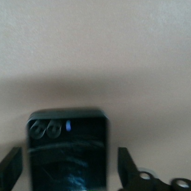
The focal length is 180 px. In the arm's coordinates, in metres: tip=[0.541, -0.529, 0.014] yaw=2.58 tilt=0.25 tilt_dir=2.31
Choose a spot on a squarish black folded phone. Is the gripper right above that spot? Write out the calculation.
Squarish black folded phone: at (67, 157)
Spot straight below the gripper: (69, 153)
Gap right in the picture ≈ -0.002 m
Gap up in the picture ≈ 0.000 m
Picture right, in the arm's axes = (cos(yaw), sin(yaw)) = (cos(2.58), sin(2.58)) = (-0.846, 0.533)
Picture up, in the arm's axes = (-sin(yaw), cos(yaw)) = (-0.533, -0.846)
Move = gap right × picture right + gap up × picture up = -0.002 × (-0.846, 0.533) + 0.000 × (-0.533, -0.846) = (0.002, -0.001) m
New position = tip + move = (0.541, -0.529) + (0.002, -0.001) = (0.543, -0.530) m
Length of the move = √(0.002² + (-0.001)²) = 0.002 m
Lined up (within 0.02 m)? 0.002 < 0.02, so yes
